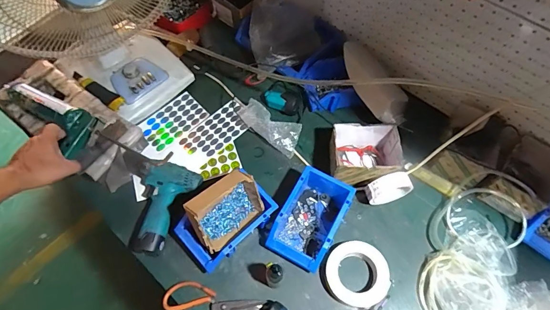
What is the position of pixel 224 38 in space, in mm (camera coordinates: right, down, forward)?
(-143, -327, 993)

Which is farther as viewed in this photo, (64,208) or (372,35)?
(64,208)

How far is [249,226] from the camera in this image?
0.69 metres

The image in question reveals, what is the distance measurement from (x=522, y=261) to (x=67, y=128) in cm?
96.0

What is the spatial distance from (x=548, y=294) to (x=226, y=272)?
60.5cm

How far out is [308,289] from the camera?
695 mm

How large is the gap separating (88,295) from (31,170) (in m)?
0.94

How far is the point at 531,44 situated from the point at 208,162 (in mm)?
686

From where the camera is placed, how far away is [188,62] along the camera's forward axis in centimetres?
95.7

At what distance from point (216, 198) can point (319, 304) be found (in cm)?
29.1

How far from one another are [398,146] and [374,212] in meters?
0.15

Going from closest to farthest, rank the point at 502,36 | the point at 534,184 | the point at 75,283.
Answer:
the point at 502,36 → the point at 534,184 → the point at 75,283

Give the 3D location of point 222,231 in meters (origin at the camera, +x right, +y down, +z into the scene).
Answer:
(-0.104, 0.152, 0.701)

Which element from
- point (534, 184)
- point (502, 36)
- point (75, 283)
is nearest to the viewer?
point (502, 36)

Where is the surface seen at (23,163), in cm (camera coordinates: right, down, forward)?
(-42.8, 1.5, 60.1)

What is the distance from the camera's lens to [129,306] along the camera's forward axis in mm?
1348

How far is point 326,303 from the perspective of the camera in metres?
0.69

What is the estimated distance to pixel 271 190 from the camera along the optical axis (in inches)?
32.54

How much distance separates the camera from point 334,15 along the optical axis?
3.066ft

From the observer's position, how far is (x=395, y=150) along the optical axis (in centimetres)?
78.1

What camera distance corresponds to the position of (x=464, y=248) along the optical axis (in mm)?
725

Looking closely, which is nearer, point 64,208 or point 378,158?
point 378,158

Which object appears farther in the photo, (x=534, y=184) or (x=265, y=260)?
(x=534, y=184)
